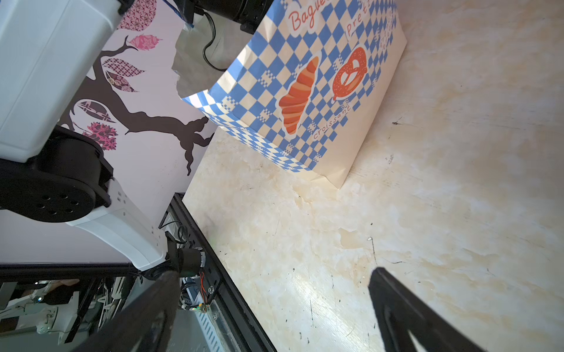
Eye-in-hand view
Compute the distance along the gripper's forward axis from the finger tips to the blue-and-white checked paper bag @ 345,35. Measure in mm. 155 mm
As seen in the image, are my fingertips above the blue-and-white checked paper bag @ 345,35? no
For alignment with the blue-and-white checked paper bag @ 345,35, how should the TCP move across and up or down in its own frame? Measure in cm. 7.0 cm right; 10.7 cm up
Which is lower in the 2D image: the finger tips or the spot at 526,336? the spot at 526,336
